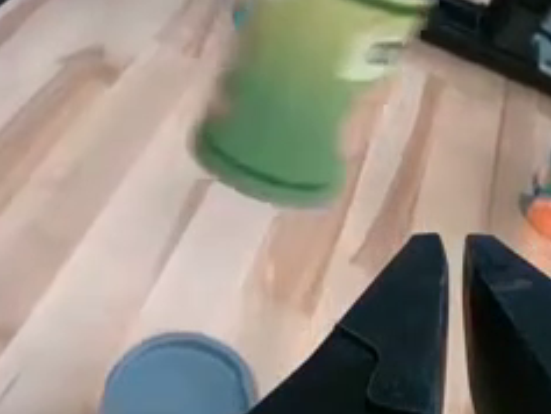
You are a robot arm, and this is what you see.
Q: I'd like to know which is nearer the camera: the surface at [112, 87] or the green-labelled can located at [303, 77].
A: the green-labelled can located at [303, 77]
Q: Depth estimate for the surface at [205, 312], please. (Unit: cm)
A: 42.3 centimetres
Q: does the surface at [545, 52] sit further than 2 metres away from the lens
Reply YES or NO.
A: NO
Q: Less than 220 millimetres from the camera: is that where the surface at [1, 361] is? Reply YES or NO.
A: NO
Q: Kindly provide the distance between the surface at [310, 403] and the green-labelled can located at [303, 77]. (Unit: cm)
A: 21.7 centimetres
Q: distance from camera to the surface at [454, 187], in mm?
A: 545 millimetres
